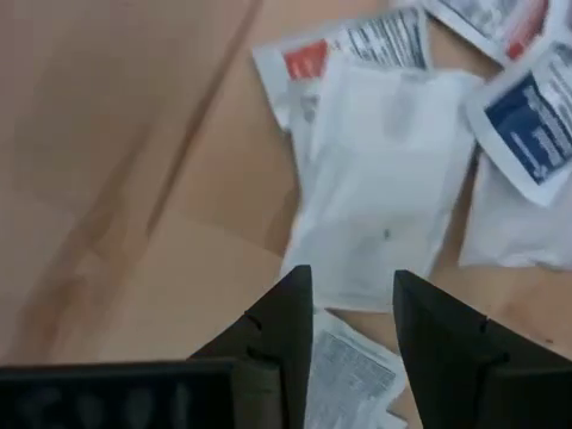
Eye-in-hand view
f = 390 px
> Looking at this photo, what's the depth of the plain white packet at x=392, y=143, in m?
around 0.126 m
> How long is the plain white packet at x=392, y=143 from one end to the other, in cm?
around 8.7 cm
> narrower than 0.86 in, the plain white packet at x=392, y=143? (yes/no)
no
